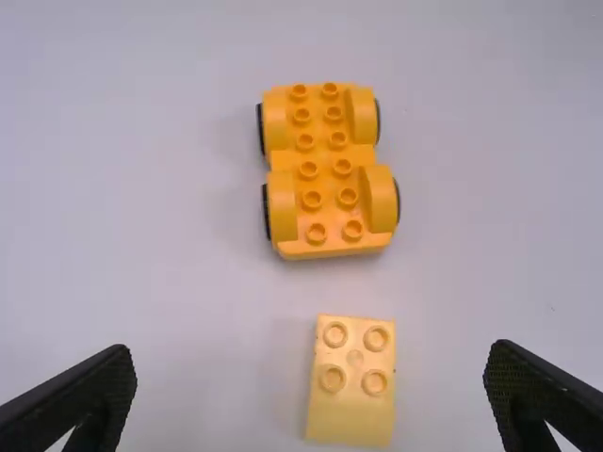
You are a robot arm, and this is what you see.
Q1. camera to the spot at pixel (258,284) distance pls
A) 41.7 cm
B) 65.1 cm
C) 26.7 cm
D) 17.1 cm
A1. D

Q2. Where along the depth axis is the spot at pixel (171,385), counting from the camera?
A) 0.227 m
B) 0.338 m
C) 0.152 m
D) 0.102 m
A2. C

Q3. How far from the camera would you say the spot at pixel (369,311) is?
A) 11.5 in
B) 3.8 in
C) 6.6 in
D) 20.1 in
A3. C

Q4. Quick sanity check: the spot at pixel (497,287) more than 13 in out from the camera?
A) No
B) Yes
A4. A

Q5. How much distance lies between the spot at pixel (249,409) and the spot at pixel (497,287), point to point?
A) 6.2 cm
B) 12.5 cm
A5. B

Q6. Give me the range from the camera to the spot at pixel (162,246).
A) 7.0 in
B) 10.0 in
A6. A

